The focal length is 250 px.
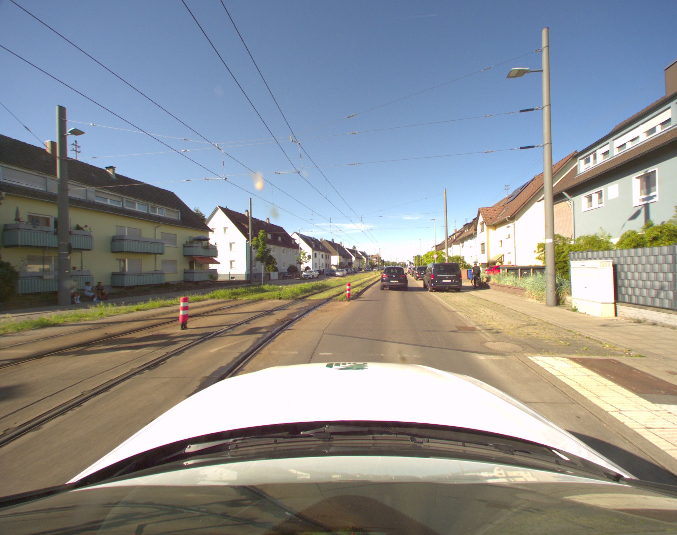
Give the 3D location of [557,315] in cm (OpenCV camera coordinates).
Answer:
(630, 144, 744)

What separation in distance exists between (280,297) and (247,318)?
14.8 feet

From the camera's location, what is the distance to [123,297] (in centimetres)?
1617

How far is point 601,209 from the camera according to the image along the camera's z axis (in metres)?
14.9

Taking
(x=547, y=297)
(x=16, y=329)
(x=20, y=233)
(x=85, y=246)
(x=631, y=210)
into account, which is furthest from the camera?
(x=85, y=246)

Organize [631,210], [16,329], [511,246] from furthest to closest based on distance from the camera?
[511,246]
[631,210]
[16,329]

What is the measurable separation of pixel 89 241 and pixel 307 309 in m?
19.6

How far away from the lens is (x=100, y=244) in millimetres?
20168

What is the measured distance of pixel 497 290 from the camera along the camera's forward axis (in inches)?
588

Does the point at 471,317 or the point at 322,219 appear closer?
the point at 471,317

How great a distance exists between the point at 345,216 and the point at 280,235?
27843 mm

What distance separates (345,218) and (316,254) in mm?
44585

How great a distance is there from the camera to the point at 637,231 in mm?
10209

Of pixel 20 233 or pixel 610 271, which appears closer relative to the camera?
pixel 610 271

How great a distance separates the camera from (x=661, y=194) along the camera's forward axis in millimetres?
11524

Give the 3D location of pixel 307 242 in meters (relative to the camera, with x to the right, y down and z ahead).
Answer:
(-10.15, -6.64, 71.46)

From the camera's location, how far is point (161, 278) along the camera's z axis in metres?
23.8

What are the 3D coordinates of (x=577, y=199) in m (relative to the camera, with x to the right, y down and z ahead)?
(15.60, -4.37, 16.89)

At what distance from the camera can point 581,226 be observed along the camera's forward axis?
16546 mm

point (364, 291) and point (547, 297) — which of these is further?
point (364, 291)

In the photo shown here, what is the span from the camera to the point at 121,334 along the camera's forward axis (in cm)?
616

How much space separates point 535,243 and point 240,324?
28.4 meters

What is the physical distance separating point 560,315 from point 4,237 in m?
27.8
